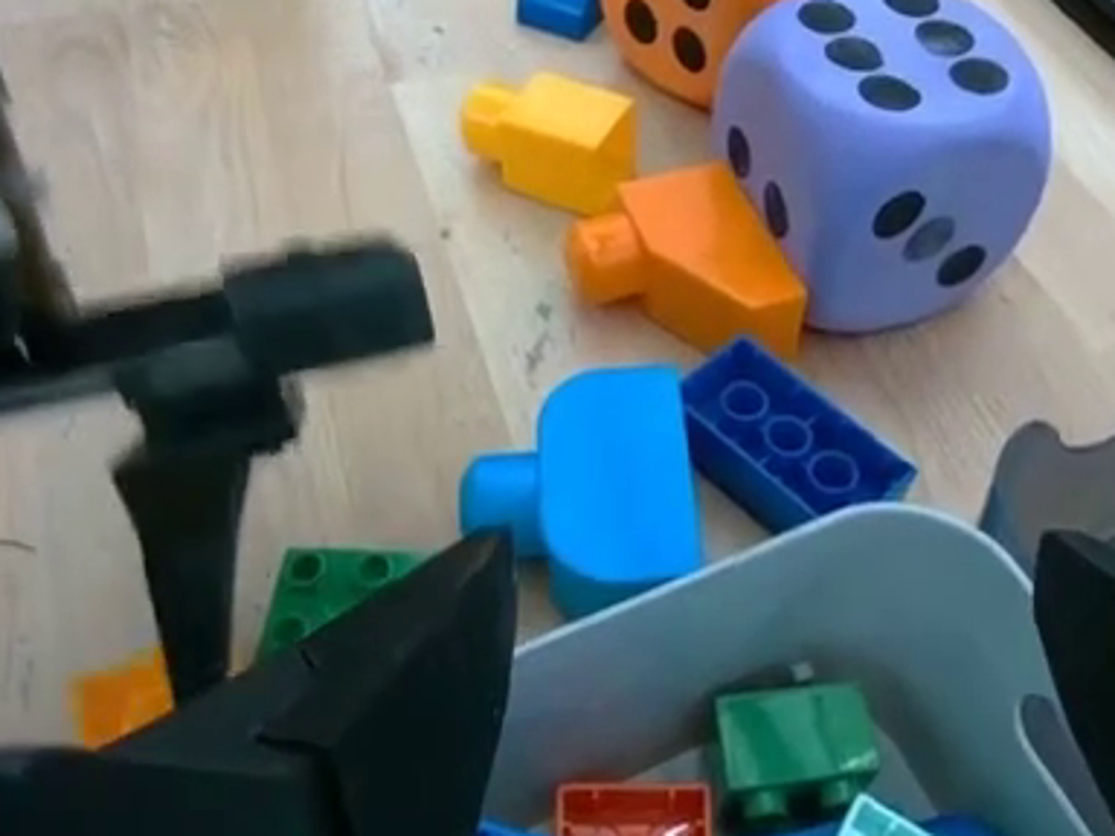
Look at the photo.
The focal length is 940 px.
> Towing the plastic block at pixel <678, 253> and the green block at pixel <799, 761> away from the lens together, is the plastic block at pixel <678, 253> the trailing one?
no
> Suppose the plastic block at pixel <678, 253> were placed in the green block at pixel <799, 761>'s spot. Would it appear larger in the camera image than it does now?
yes
> Where should a text box go to avoid covering the green block at pixel <799, 761>, right or left?
left
